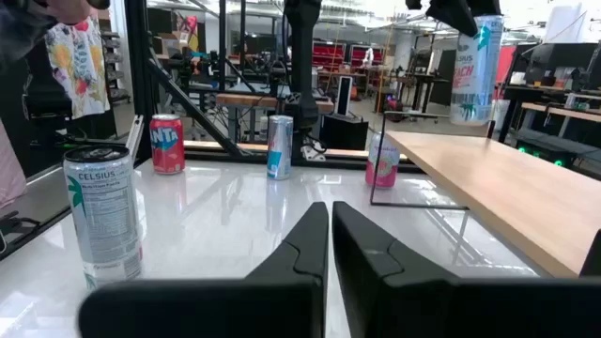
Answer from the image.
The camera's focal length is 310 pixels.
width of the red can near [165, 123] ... 63 mm.
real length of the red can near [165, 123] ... 123 mm.
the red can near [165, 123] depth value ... 618 mm.
